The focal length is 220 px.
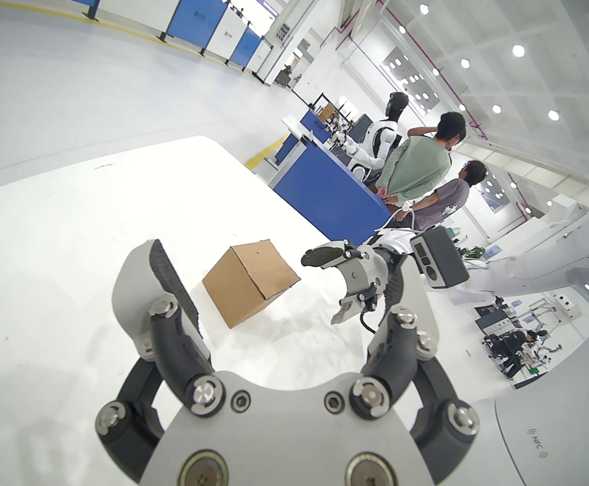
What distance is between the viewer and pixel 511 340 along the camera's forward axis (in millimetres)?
4519

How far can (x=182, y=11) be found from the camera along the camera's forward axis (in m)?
2.997

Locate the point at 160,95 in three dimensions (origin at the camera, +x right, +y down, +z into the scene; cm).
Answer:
(-127.4, -155.3, 212.9)

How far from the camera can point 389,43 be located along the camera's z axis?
215.75 inches

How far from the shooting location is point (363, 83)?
5.924 m

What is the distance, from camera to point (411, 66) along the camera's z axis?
5.592 m

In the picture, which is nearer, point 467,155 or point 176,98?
point 176,98

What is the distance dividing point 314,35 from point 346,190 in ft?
23.143

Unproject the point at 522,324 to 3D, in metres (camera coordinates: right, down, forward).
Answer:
(5.267, 1.685, 4.521)

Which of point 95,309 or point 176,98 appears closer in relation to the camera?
point 95,309

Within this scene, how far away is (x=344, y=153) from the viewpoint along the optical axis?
2.379 meters

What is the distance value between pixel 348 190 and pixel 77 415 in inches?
46.49

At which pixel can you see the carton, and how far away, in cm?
(251,282), 26.6 cm

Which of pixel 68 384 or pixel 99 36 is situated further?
pixel 99 36

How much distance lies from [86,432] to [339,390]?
0.220m

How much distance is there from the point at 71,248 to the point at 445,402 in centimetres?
32.9

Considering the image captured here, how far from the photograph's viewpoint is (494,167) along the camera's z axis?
5.511 m

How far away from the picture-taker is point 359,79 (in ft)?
19.371
